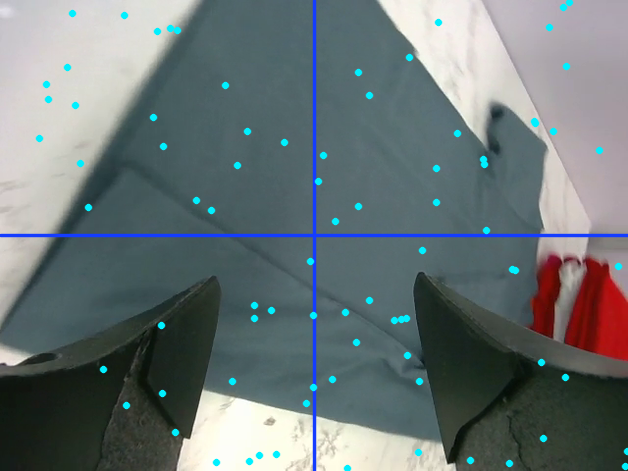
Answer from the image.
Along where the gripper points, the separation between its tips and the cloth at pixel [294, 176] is 16.0 cm.
